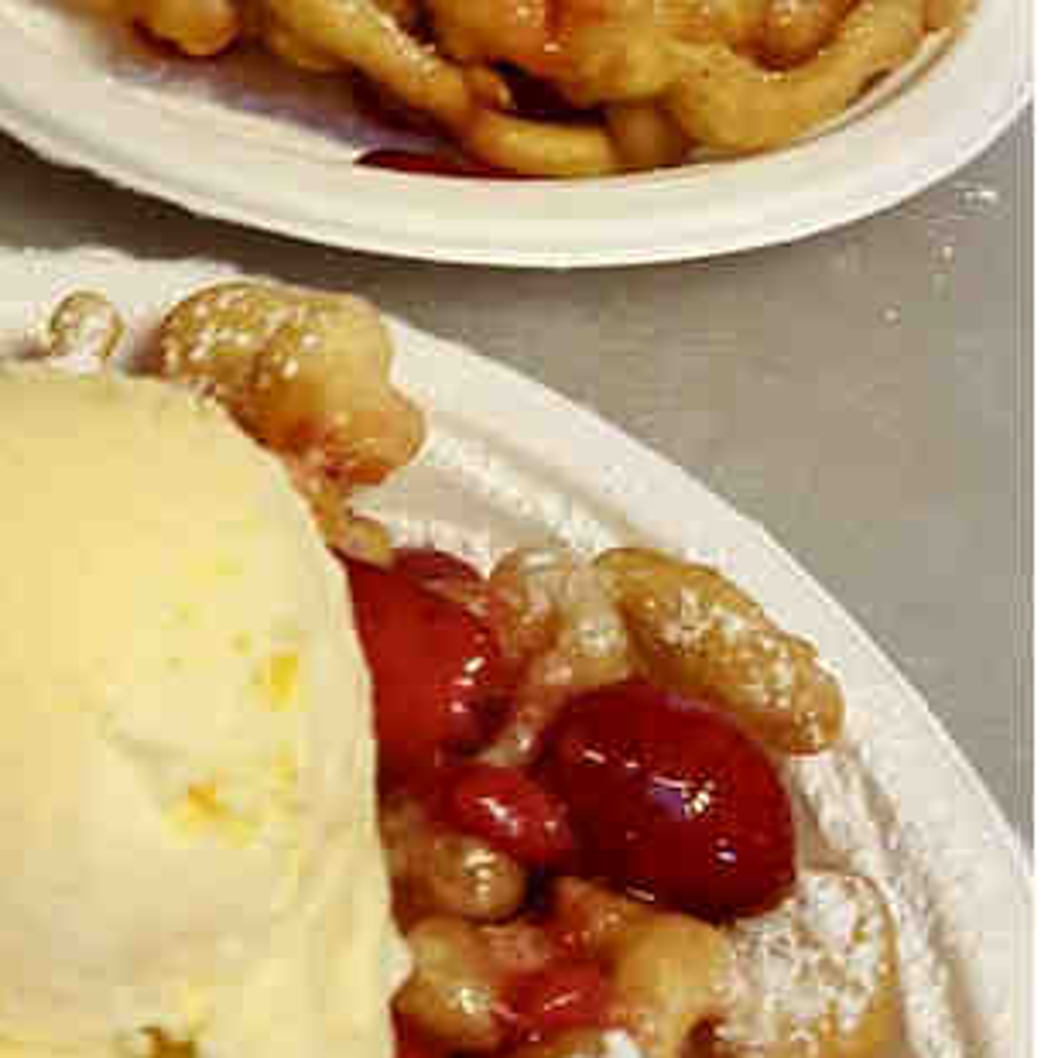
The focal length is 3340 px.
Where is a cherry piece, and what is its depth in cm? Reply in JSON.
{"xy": [672, 799], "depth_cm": 32.2}
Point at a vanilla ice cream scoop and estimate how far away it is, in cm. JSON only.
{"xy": [29, 792], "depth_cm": 27.7}
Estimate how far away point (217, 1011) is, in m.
0.285
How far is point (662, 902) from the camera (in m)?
0.324
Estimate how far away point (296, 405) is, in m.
0.352
